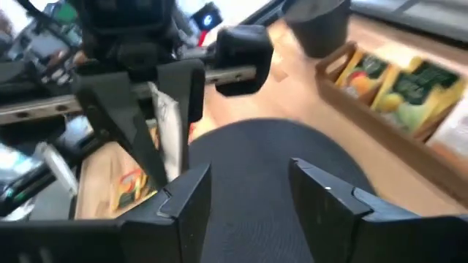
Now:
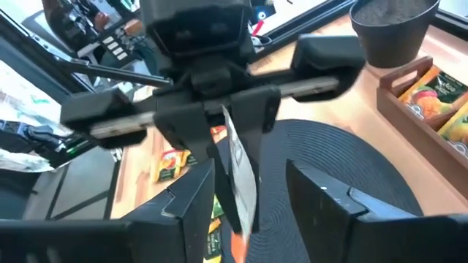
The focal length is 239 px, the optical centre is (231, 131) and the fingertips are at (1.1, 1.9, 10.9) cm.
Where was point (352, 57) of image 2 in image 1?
[262, 41]
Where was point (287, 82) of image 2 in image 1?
[212, 69]
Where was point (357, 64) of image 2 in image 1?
[267, 48]
